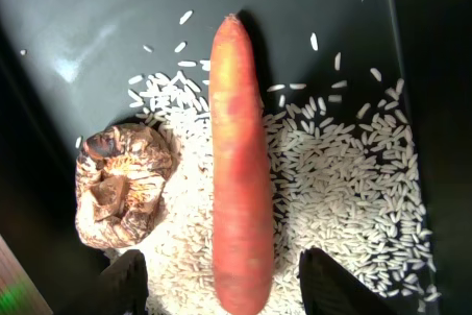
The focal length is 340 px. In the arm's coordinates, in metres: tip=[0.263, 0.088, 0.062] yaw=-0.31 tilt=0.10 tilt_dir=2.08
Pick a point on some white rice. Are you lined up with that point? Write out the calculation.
White rice: at (337, 198)
Where the gripper would land: (230, 180)
Error right in the image ≈ 0.050 m
Error up in the image ≈ -0.016 m
Image right, in the arm's axes = (cos(yaw), sin(yaw)) = (cos(-0.31), sin(-0.31)) = (0.952, -0.305)
Image up, in the arm's axes = (-sin(yaw), cos(yaw)) = (0.305, 0.952)
Move = error right × image right + error up × image up = 0.050 × (0.952, -0.305) + (-0.016) × (0.305, 0.952) = (0.043, -0.030) m
Target = tip + move = (0.263, 0.088) + (0.043, -0.030) = (0.306, 0.058) m
Distance to move = √(0.043² + (-0.030)²) = 0.052 m
Lined up (within 0.02 m)? 0.052 ≥ 0.02, so no
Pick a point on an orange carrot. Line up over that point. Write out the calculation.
Orange carrot: at (241, 166)
Where the gripper would land: (230, 180)
Error right in the image ≈ 0.004 m
Error up in the image ≈ 0.007 m
Image right, in the arm's axes = (cos(yaw), sin(yaw)) = (cos(-0.31), sin(-0.31)) = (0.952, -0.305)
Image up, in the arm's axes = (-sin(yaw), cos(yaw)) = (0.305, 0.952)
Move = error right × image right + error up × image up = 0.004 × (0.952, -0.305) + 0.007 × (0.305, 0.952) = (0.006, 0.005) m
Target = tip + move = (0.263, 0.088) + (0.006, 0.005) = (0.269, 0.093) m
Distance to move = √(0.006² + 0.005²) = 0.008 m
Lined up to begin with (within 0.02 m)? 0.008 < 0.02, so yes
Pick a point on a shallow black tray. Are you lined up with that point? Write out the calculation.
Shallow black tray: at (95, 21)
Where the gripper would land: (230, 180)
Error right in the image ≈ -0.059 m
Error up in the image ≈ 0.062 m
Image right, in the arm's axes = (cos(yaw), sin(yaw)) = (cos(-0.31), sin(-0.31)) = (0.952, -0.305)
Image up, in the arm's axes = (-sin(yaw), cos(yaw)) = (0.305, 0.952)
Move = error right × image right + error up × image up = -0.059 × (0.952, -0.305) + 0.062 × (0.305, 0.952) = (-0.037, 0.077) m
Target = tip + move = (0.263, 0.088) + (-0.037, 0.077) = (0.226, 0.165) m
Distance to move = √((-0.037)² + 0.077²) = 0.085 m
Lined up (within 0.02 m)? 0.085 ≥ 0.02, so no
